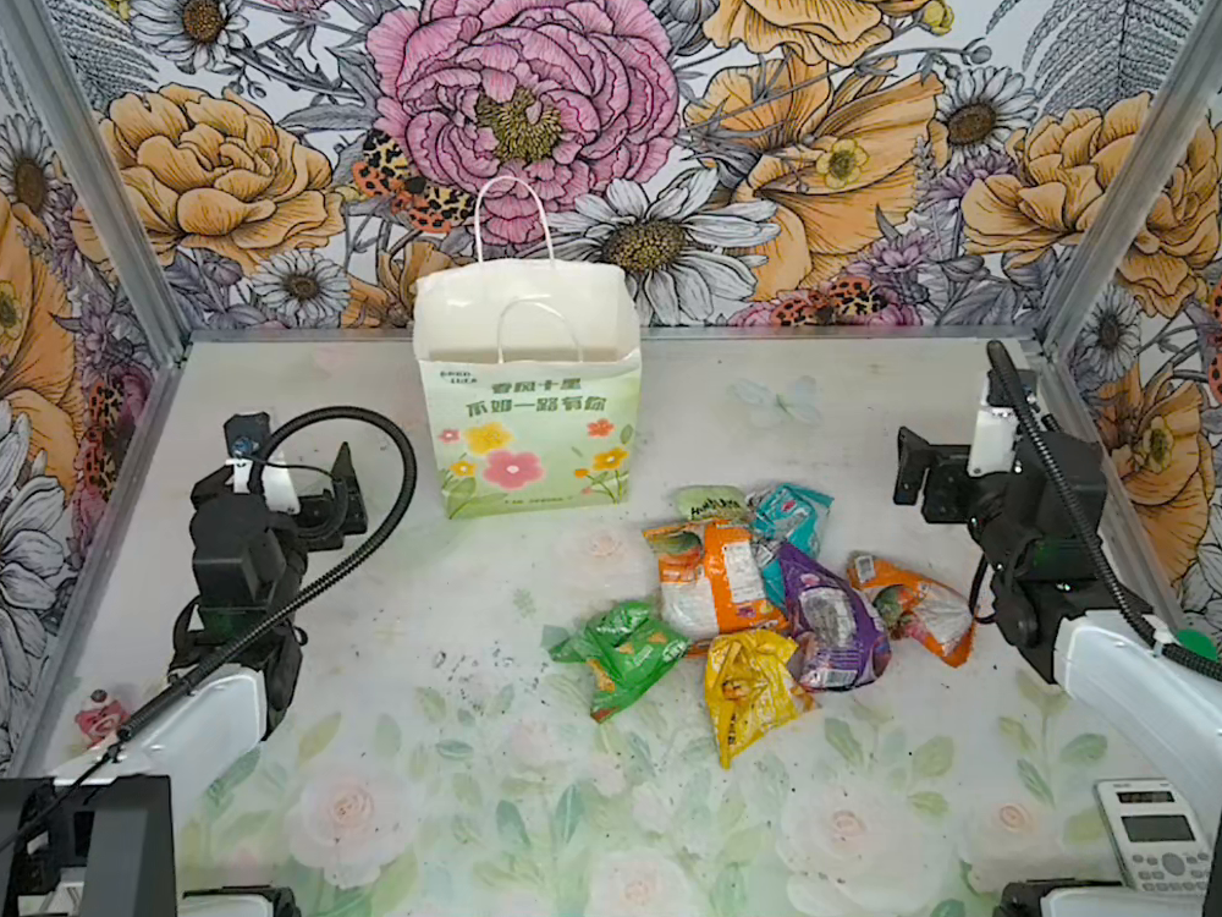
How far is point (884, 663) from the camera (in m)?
0.901
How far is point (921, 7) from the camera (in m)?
0.948
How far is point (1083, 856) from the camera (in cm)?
85.9
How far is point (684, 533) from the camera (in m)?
0.962
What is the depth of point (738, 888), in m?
0.810
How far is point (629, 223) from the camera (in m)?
1.140
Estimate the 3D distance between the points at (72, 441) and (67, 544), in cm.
11.4
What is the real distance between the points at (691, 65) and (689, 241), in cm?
23.3
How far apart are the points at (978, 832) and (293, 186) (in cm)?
98.7
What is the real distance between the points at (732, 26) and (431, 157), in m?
0.362
